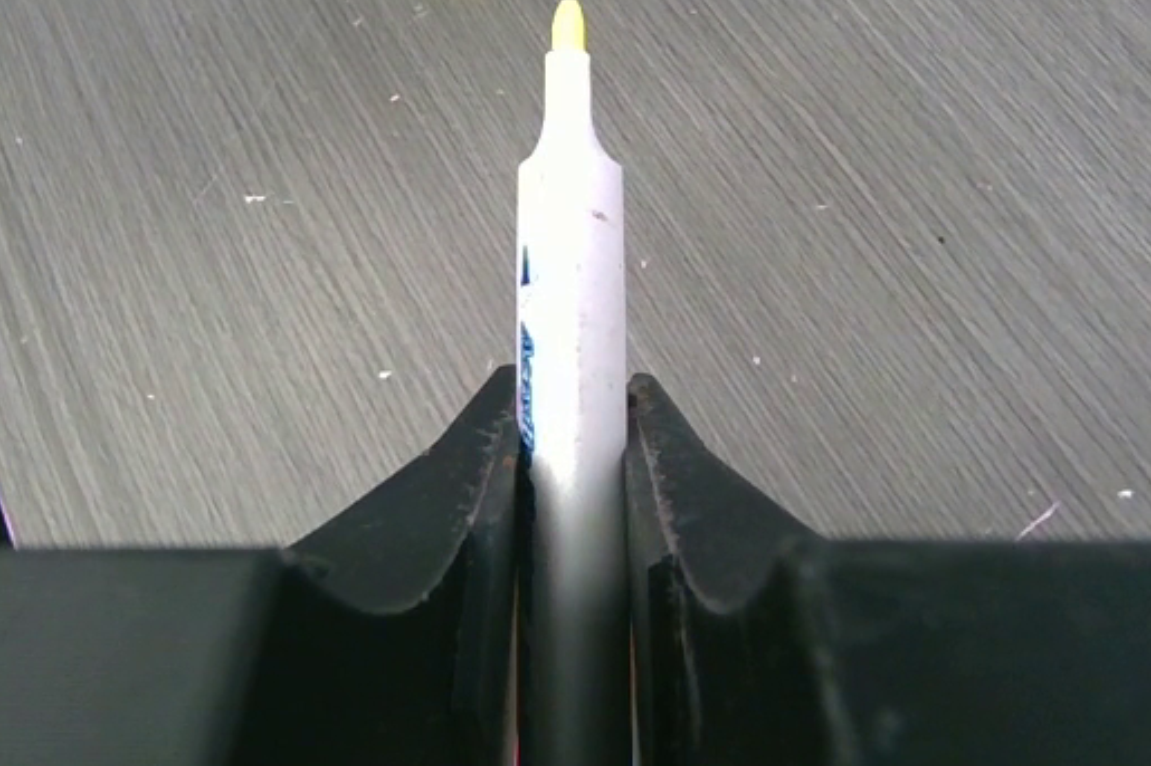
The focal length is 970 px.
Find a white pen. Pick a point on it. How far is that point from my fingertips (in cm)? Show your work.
Where the fingertips would meet: at (570, 393), depth ≈ 14.9 cm
White pen: at (571, 251), depth ≈ 10.9 cm
Ahead = object depth - fingertip depth = 10.9 - 14.9 = -4.0 cm
Right of the fingertips ≈ 0.1 cm
Down from the fingertips ≈ -2.1 cm
Distance = √(ahead² + right² + down²) = √((-4.0)² + 0.1² + (-2.1)²) = 4.5 cm
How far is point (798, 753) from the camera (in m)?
0.036
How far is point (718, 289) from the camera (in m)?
0.289
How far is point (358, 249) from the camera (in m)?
0.311
